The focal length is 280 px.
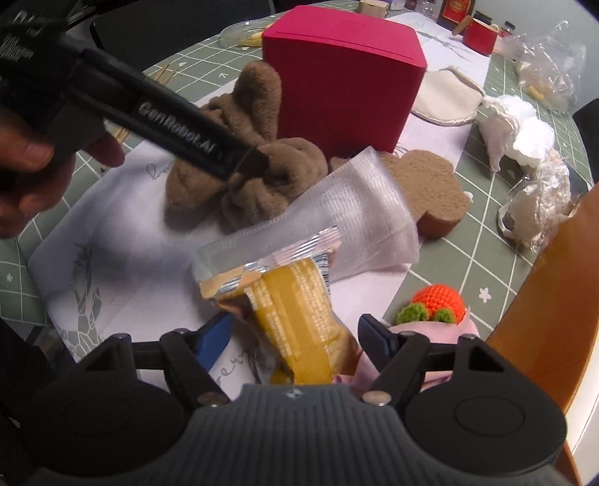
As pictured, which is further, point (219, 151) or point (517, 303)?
point (517, 303)

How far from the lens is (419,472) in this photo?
32mm

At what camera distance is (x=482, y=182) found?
255 millimetres

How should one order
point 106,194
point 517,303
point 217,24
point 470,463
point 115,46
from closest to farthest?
1. point 470,463
2. point 517,303
3. point 106,194
4. point 115,46
5. point 217,24

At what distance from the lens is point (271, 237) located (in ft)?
0.577

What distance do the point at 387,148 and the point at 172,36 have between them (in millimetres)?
441

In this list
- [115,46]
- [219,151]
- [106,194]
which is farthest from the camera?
[115,46]

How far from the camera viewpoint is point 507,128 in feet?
0.686

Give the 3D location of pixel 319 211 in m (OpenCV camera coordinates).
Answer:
(0.015, -0.025, 0.174)

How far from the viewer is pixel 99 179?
0.778 ft

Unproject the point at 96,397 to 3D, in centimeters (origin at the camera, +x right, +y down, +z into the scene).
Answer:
(-4.7, 3.4, 4.7)

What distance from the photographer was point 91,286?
188mm

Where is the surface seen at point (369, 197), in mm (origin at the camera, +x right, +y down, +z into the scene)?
(47, -35, 174)

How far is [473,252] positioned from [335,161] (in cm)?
14.7

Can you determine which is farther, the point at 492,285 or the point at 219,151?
the point at 492,285

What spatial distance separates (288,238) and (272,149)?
0.059 m

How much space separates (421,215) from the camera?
191 mm

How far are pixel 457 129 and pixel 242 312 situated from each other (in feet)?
1.119

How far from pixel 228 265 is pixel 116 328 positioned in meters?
0.104

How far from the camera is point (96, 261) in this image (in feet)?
0.650

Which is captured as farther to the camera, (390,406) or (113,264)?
(113,264)

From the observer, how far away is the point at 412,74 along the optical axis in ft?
0.490

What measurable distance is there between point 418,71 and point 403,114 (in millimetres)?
40
